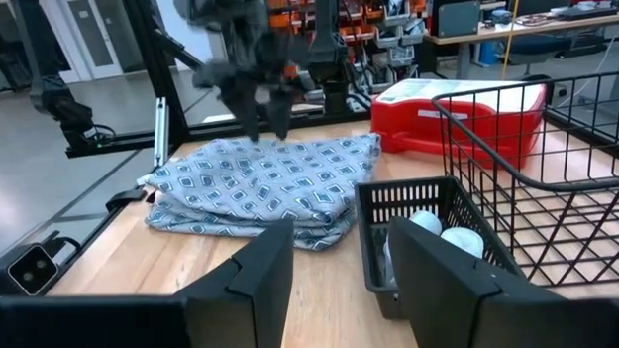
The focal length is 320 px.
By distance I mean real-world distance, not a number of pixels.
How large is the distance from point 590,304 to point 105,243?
507 millimetres

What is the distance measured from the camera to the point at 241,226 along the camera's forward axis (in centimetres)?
40.5

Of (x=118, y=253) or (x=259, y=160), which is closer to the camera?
(x=118, y=253)

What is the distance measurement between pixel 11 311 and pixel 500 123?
49.3cm

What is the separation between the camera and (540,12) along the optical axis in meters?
2.33

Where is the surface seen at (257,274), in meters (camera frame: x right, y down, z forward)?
(-0.011, 0.021, 0.067)

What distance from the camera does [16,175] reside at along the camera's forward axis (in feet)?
10.15

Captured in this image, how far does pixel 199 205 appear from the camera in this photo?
0.43 meters

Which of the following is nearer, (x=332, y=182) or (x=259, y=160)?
(x=332, y=182)

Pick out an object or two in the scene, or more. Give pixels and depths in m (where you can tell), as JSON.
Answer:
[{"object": "vial bin", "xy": [388, 300], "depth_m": 0.254}, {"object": "wire basket", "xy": [546, 165]}, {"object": "small black bin", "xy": [378, 231], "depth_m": 0.373}]

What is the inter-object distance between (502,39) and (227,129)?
1.89 m

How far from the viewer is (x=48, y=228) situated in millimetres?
2175

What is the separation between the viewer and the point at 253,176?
45.7 centimetres

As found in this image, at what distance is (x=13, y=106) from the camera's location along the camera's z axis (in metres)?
5.08

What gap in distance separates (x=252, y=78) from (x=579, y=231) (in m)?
0.41

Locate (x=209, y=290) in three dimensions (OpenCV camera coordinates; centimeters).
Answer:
(-1.9, 2.2, 6.0)

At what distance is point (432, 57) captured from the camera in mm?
2356
